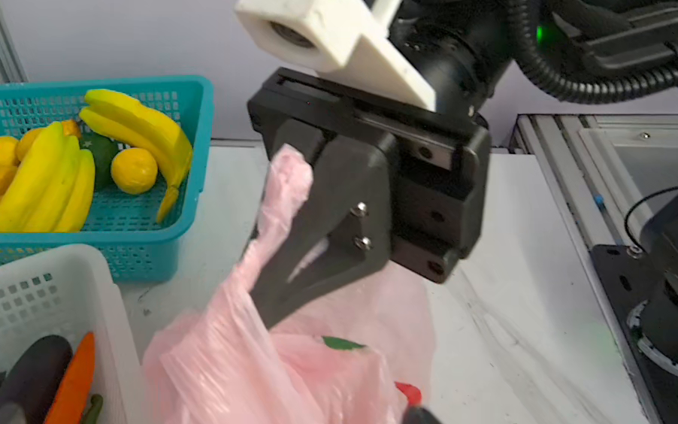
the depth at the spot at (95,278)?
40.6 cm
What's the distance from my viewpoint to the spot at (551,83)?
26.0 cm
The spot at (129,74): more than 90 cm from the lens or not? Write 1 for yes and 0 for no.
0
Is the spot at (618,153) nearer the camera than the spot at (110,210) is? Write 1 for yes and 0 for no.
0
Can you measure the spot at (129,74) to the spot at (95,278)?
37.1 cm
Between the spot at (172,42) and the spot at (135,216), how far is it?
23.1 cm
